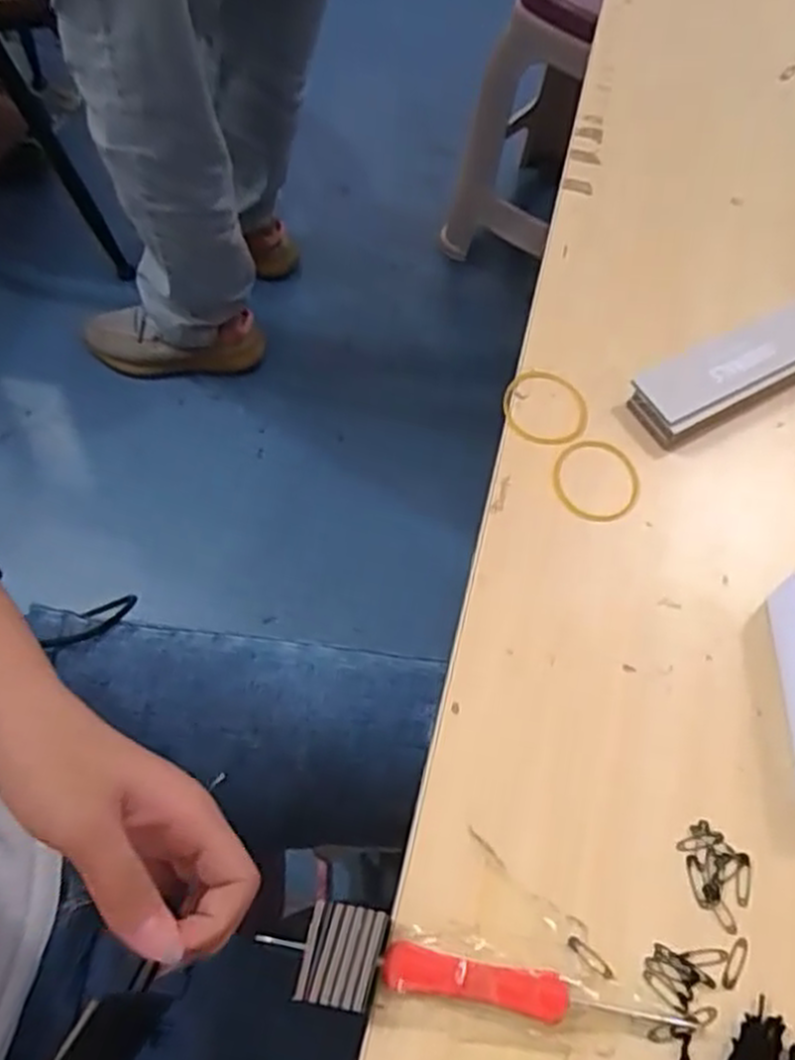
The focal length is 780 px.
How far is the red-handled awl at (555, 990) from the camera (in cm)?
27.8
